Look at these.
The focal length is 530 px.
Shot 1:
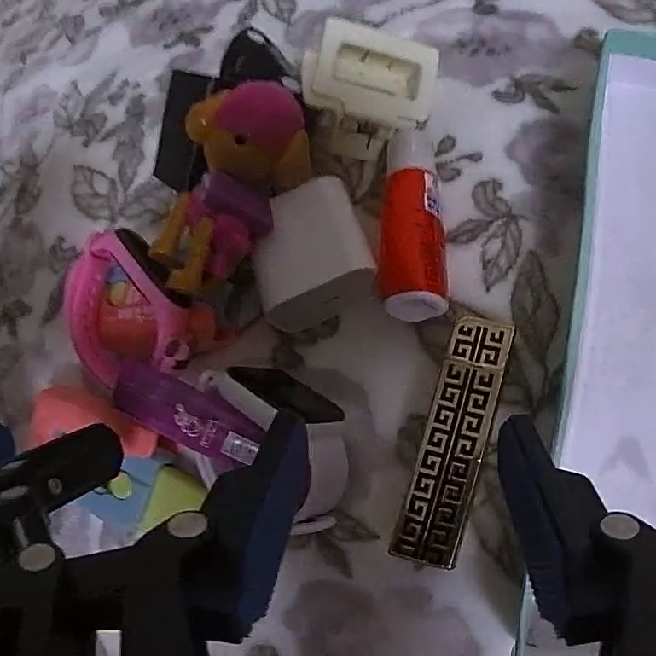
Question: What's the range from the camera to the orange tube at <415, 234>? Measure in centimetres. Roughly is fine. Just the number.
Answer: 17

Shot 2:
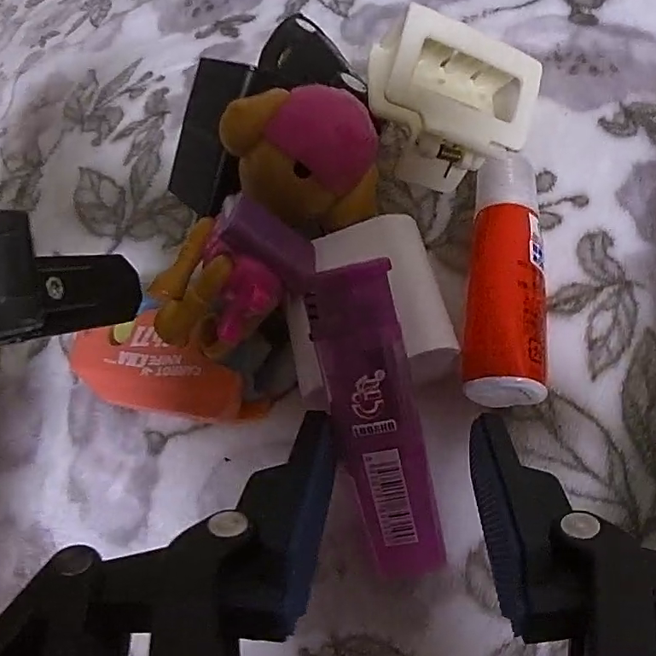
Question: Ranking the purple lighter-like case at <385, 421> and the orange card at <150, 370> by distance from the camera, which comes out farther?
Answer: orange card

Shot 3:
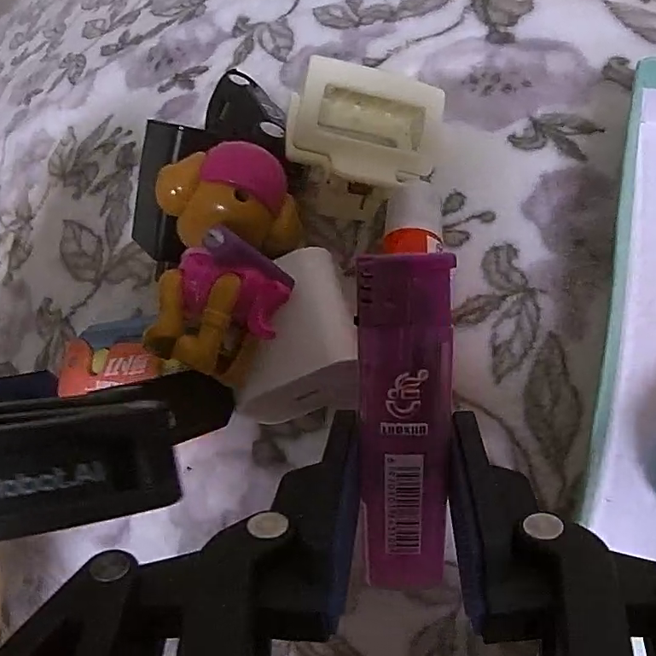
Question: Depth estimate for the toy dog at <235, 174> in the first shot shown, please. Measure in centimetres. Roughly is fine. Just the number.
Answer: 17

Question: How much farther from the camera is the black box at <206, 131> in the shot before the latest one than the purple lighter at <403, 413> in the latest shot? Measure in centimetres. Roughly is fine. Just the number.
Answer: 5

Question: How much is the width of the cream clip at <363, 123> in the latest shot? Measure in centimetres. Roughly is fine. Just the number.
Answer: 5

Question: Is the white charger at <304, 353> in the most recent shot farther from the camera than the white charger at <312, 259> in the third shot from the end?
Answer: No

